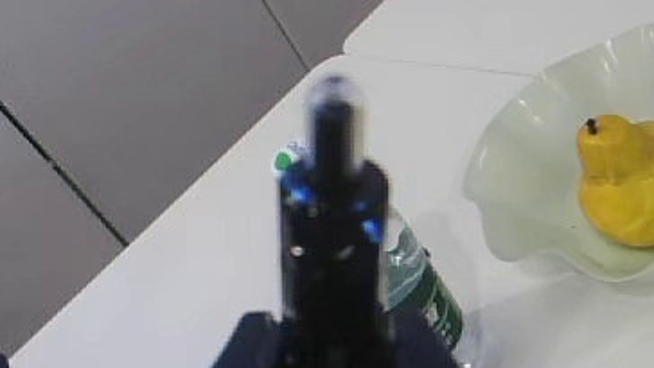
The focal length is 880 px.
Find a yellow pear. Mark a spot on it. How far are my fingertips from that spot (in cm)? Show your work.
Where the fingertips would meet: pixel (324, 336), depth ≈ 12.1 cm
Yellow pear: pixel (644, 185), depth ≈ 49.4 cm
Forward = object depth - fingertip depth = 49.4 - 12.1 = 37.3 cm
Right of the fingertips ≈ 17.4 cm
Down from the fingertips ≈ -0.6 cm
Straight-line distance = sqrt(forward^2 + right^2 + down^2) = sqrt(37.3^2 + 17.4^2 + (-0.6)^2) = 41.2 cm
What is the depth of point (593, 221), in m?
0.521
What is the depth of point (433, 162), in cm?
70.4
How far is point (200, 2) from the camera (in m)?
1.204
